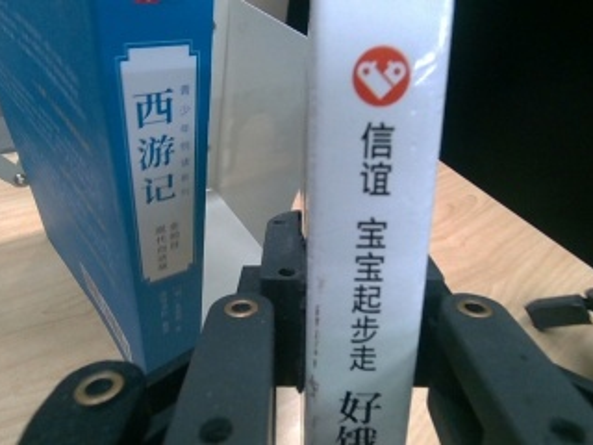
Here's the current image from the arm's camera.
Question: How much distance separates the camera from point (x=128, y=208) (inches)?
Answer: 4.8 inches

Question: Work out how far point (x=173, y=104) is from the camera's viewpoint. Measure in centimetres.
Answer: 10.9 centimetres

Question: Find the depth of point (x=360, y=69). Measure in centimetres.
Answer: 6.0 centimetres

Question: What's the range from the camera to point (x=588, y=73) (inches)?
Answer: 28.5 inches

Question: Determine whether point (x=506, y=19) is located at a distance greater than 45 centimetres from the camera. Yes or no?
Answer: yes

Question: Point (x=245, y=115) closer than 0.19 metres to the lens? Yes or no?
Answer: no

